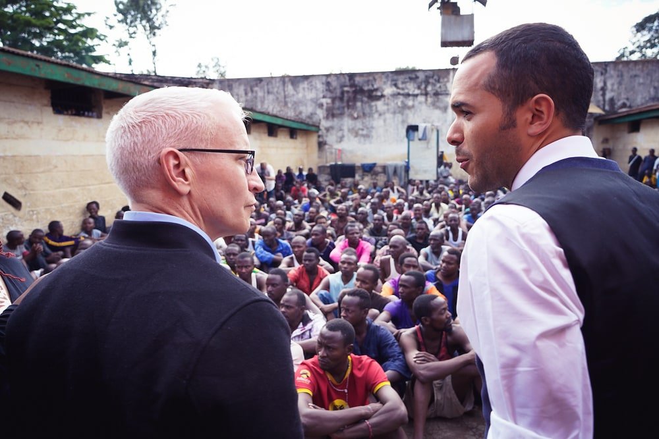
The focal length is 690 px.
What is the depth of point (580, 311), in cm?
112.0
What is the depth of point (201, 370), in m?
1.10
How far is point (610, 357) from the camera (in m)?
1.12
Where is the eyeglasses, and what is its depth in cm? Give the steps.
Position in the image: (229, 151)
Opposite edges: (178, 149), (253, 160)
Apparent span = √((253 − 178)² + (160 − 149)²) = 76 px
Real span ≈ 13.0 cm
Distance = focal length × real span / apparent span = 690 × 13.0 / 76 = 118.0 cm
